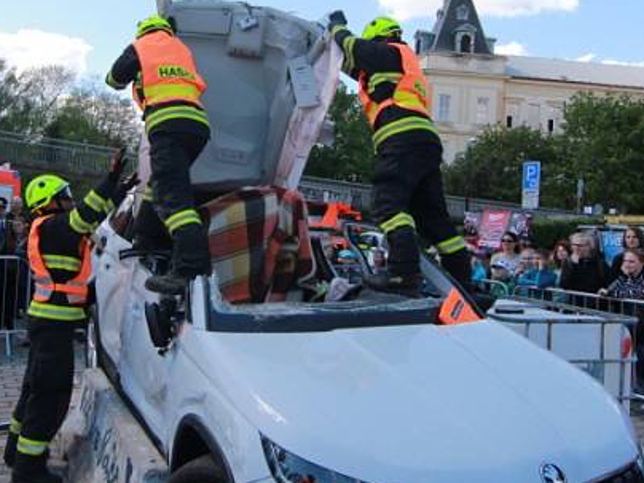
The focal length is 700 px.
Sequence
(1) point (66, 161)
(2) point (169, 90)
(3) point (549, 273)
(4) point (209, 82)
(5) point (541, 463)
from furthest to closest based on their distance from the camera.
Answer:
(1) point (66, 161)
(3) point (549, 273)
(4) point (209, 82)
(2) point (169, 90)
(5) point (541, 463)

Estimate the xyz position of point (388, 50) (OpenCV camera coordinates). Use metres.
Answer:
(0.44, -1.31, 4.71)

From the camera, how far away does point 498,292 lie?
881cm

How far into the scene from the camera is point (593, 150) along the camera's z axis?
43386 millimetres

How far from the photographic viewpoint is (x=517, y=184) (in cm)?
5191

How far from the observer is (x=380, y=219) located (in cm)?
460

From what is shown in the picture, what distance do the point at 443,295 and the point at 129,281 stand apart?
1.88m

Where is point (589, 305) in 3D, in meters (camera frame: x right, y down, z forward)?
(2.92, 0.68, 8.05)

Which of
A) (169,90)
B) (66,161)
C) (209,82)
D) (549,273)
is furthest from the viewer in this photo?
(66,161)

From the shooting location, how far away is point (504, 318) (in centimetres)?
569

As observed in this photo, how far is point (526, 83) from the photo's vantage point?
77.3 m

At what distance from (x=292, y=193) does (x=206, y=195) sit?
869mm

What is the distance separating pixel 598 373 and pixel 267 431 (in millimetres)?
4458

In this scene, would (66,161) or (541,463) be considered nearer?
(541,463)

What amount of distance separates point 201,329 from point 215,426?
53cm

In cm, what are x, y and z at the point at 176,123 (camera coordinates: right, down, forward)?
(-86, -69, 397)

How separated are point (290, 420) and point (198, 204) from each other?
112 inches

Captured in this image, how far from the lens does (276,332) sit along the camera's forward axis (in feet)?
10.1

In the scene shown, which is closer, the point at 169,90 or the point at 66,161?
the point at 169,90

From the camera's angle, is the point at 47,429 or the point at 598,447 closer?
the point at 598,447

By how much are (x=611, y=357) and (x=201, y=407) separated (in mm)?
4335

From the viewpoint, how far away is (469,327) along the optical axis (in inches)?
137

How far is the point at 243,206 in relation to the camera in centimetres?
441
